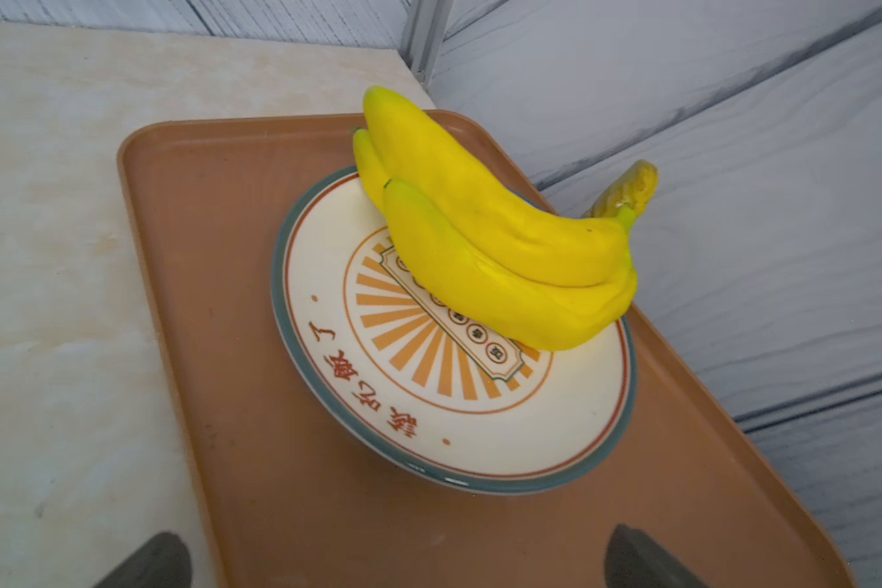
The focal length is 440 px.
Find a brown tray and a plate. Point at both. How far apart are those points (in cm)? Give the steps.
Brown tray: at (222, 278), depth ≈ 22.2 cm
Plate: at (461, 433), depth ≈ 19.3 cm
Gap in the image plane ≈ 13.3 cm
Depth gap = 22.2 - 19.3 = 2.9 cm
Distance = sqrt(gap in the image plane^2 + depth gap^2) = sqrt(13.3^2 + 2.9^2) = 13.6 cm
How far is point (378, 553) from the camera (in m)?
0.166
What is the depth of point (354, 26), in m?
0.439
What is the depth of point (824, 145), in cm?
24.0
